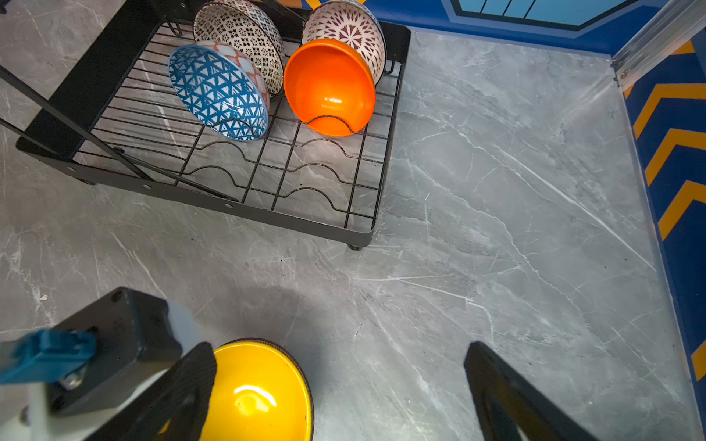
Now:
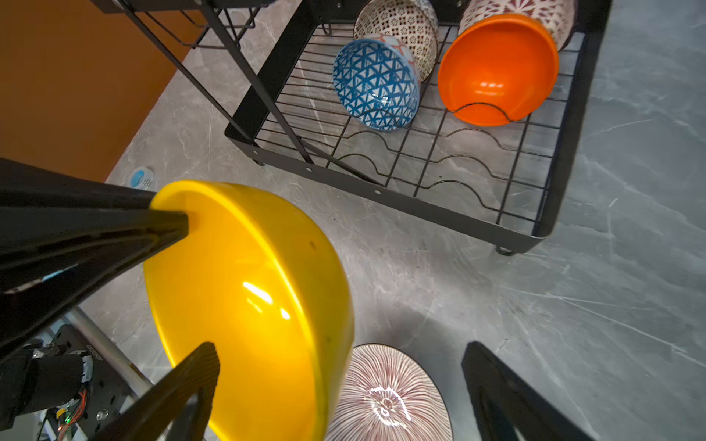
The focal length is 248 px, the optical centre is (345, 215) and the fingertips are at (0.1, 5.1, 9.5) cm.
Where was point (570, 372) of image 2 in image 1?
[406, 338]
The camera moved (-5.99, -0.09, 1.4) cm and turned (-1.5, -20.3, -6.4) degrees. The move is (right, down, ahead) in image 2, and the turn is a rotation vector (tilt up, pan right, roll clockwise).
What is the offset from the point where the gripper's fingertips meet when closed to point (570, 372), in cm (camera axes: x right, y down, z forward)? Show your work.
In image 1: (406, 338)
Lens distortion: small
Without the rotation = (406, 338) rotated by (1.5, 20.3, 6.4) degrees = (494, 361)
Disparity in x = 494 - 570 = -76 px
Pixels from centre = 494 - 345 = 149 px
Depth = (focal length · move right - pixels from centre · move ahead) / disparity = (248 · (-5.99) - 149 · 1.4) / (-76) = (-1485.52 - 208.6) / (-76) = -1694.12 / (-76) = 22.3 cm
Right of the camera ≈ 20.3 cm
Down from the camera ≈ 13.2 cm
Offset = (right, down, depth) - fingertips = (20.3, 13.2, 22.3) - (0.1, 5.1, 9.5) = (20.2, 8.1, 12.8) cm
Between the fingers? no
